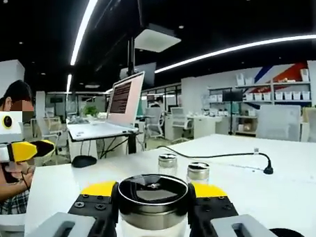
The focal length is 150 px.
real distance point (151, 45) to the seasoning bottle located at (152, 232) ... 11.9 feet
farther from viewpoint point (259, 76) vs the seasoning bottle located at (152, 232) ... point (259, 76)
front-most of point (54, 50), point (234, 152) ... point (234, 152)
